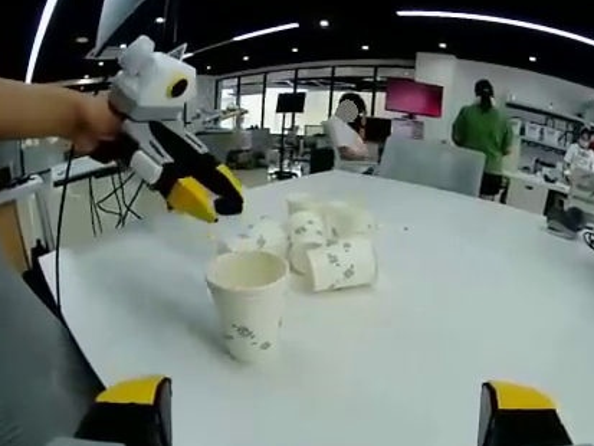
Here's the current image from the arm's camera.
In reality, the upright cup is 6 centimeters wide.
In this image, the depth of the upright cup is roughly 23 centimeters.
